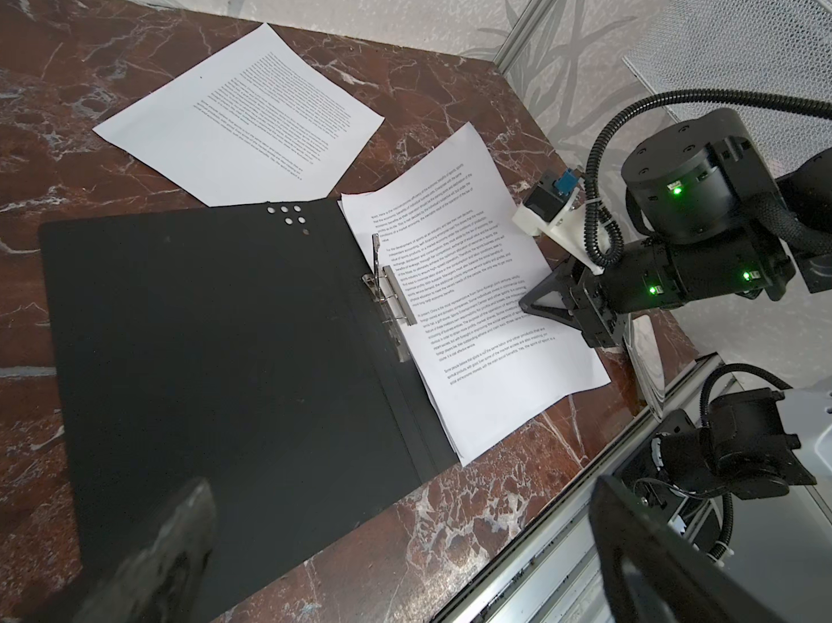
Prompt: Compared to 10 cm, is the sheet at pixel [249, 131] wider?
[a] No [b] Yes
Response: [b]

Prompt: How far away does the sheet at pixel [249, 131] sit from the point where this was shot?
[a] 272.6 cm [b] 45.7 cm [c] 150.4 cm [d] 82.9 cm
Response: [b]

